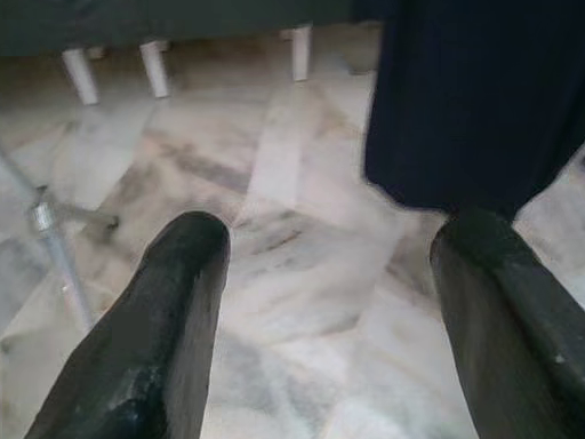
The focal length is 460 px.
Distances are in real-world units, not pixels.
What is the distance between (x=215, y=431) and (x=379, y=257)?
1.476 ft

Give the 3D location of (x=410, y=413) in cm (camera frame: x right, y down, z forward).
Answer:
(19.1, 31.3, 73.6)

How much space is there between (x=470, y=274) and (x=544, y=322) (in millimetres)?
20

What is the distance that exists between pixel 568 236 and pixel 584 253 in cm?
4.8

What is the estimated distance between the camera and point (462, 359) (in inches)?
3.47

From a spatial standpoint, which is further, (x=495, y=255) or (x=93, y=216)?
(x=93, y=216)

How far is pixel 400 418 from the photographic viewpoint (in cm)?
73.1

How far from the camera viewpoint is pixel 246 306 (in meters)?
0.864

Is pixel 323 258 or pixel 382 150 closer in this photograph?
pixel 382 150

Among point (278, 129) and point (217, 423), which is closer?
point (217, 423)

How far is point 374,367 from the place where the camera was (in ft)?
2.590

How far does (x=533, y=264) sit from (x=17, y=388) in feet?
2.958

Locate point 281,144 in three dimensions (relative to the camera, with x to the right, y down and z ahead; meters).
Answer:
(-0.028, -0.189, 1.170)

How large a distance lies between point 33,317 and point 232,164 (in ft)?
1.753

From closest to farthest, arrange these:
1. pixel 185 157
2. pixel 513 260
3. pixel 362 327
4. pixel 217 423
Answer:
pixel 513 260 < pixel 217 423 < pixel 362 327 < pixel 185 157

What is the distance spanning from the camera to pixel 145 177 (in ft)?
3.574

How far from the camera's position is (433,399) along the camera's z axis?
2.462ft

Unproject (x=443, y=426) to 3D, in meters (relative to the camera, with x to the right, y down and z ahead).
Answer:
(0.240, 0.329, 0.721)

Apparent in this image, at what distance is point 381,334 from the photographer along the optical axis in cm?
83.0

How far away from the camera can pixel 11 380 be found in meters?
0.778

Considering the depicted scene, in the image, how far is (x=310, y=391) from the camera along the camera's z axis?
0.761 m

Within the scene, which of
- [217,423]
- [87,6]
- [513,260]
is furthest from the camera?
[87,6]

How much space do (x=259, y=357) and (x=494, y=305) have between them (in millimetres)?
769
